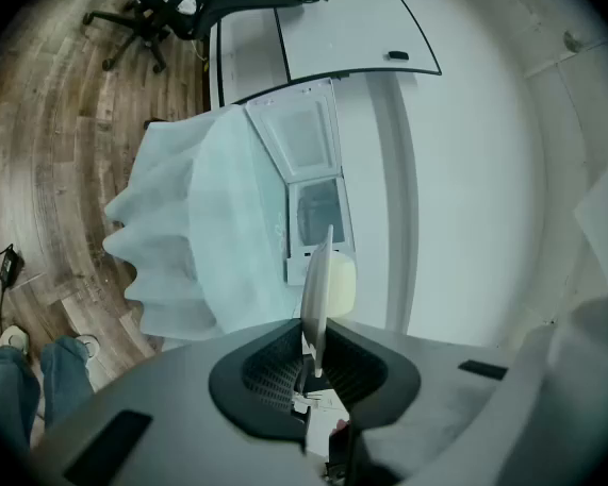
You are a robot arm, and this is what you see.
Please report the distance between the lens and the spot at pixel (459, 247).
A: 1411 millimetres B: 868 millimetres
B: 868 millimetres

Please determine how far apart the spot at pixel (239, 271) and the spot at pixel (247, 292) are.
A: 27 millimetres B: 56 millimetres
B: 56 millimetres

Which is further off, the spot at pixel (201, 323) or the spot at pixel (447, 327)?
A: the spot at pixel (201, 323) B: the spot at pixel (447, 327)
B: the spot at pixel (447, 327)

How far away from the viewer does the spot at pixel (203, 173) sit?
A: 247 millimetres B: 406 millimetres C: 1094 millimetres D: 667 millimetres
A: 247 millimetres

Estimate how far from the lens the spot at pixel (358, 210) is.
A: 263 millimetres B: 670 millimetres C: 420 millimetres D: 1069 millimetres
D: 1069 millimetres

How far off is the spot at pixel (459, 247) from the spot at pixel (447, 327)?
A: 458 millimetres B: 1408 millimetres C: 803 millimetres D: 261 millimetres
C: 803 millimetres

